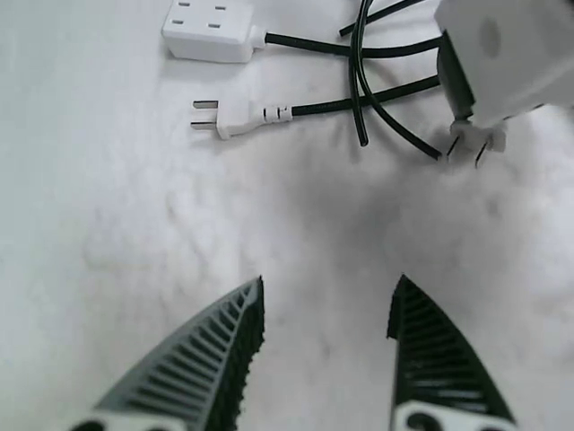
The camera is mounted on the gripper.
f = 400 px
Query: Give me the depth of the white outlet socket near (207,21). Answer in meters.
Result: 0.218
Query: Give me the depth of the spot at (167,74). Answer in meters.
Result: 0.239
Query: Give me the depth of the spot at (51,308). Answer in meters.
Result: 0.207
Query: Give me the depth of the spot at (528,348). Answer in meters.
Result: 0.155
